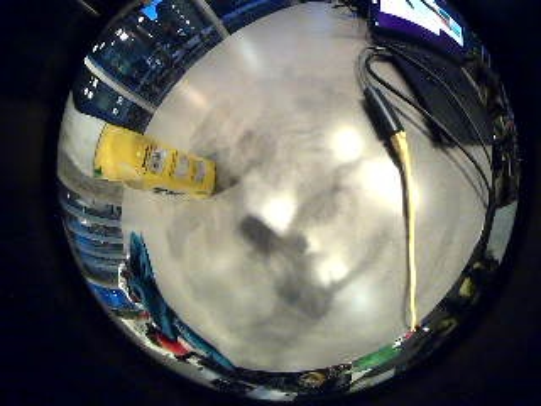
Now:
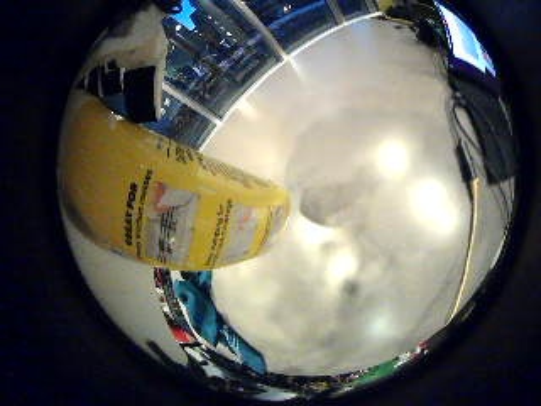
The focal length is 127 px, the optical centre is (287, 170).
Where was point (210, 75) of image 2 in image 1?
[162, 67]
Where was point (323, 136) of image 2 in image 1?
[213, 112]
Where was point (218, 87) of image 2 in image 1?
[168, 78]
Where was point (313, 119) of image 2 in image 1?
[211, 98]
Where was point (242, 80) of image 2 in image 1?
[188, 67]
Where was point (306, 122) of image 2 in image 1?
[206, 102]
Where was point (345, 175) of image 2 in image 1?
[220, 147]
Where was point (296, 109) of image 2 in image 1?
[203, 91]
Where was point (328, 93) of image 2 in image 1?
[232, 71]
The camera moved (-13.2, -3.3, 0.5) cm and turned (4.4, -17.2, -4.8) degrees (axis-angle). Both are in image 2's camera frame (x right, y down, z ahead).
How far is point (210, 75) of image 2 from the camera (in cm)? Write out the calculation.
Same point in image 1: (162, 67)
Lens distortion: too large to triangulate
Estimated depth ≈ 145.7 cm
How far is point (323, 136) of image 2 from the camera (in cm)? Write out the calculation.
Same point in image 1: (213, 112)
Lens distortion: too large to triangulate
Estimated depth ≈ 23.6 cm
